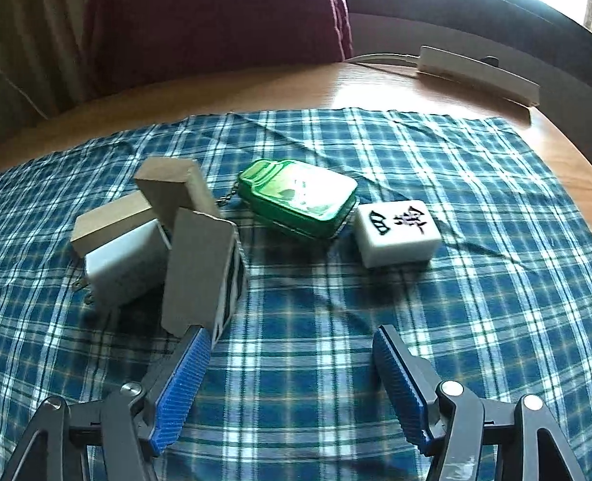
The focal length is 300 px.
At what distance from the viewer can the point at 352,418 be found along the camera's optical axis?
0.10 metres

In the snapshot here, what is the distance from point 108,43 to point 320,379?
0.59 m

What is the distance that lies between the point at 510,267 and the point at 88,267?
0.23 meters

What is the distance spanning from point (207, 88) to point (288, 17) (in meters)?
0.16

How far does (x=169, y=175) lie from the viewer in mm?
108

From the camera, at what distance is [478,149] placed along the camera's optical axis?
0.22 meters

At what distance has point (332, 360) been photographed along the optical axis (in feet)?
0.39

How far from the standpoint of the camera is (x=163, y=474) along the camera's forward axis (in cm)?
8.4

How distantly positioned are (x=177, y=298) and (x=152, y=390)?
52 mm

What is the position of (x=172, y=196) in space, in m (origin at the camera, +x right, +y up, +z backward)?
(-0.049, 0.018, -0.111)

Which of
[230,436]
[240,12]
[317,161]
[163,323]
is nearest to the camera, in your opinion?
[230,436]

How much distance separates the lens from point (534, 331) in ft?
0.38

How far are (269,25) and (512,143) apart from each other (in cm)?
35.1

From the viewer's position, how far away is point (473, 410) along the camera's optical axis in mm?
60

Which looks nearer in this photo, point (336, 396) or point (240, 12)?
point (336, 396)

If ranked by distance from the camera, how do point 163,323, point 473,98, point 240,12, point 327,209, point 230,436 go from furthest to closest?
point 240,12, point 473,98, point 327,209, point 163,323, point 230,436

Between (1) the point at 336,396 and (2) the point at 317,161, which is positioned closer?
(1) the point at 336,396

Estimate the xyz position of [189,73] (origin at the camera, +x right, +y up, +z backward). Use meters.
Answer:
(-0.170, 0.269, -0.400)

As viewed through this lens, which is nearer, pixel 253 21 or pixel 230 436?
pixel 230 436

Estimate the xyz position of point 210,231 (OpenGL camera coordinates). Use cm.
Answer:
(-3.3, 0.4, -11.3)

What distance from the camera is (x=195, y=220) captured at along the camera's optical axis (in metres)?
0.11

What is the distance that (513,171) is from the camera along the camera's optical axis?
20.0 centimetres

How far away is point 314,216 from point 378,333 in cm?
6.2
